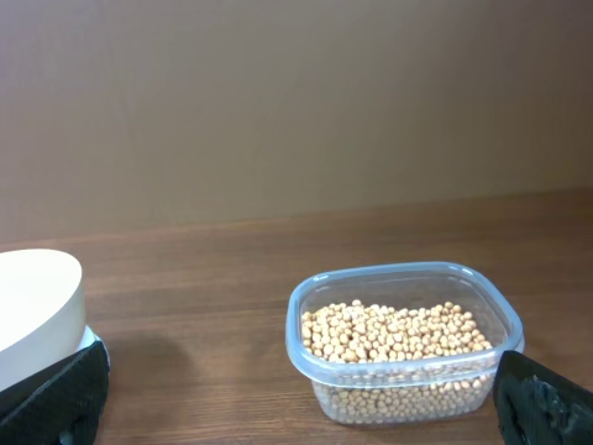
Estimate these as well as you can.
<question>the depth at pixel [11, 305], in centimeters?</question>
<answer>36.2 centimeters.</answer>
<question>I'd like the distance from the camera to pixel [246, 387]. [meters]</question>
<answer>0.332 meters.</answer>
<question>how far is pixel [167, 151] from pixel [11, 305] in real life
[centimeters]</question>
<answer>29.6 centimeters.</answer>
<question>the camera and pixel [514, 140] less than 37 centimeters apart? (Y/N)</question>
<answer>N.</answer>
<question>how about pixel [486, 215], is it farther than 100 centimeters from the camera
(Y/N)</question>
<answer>N.</answer>
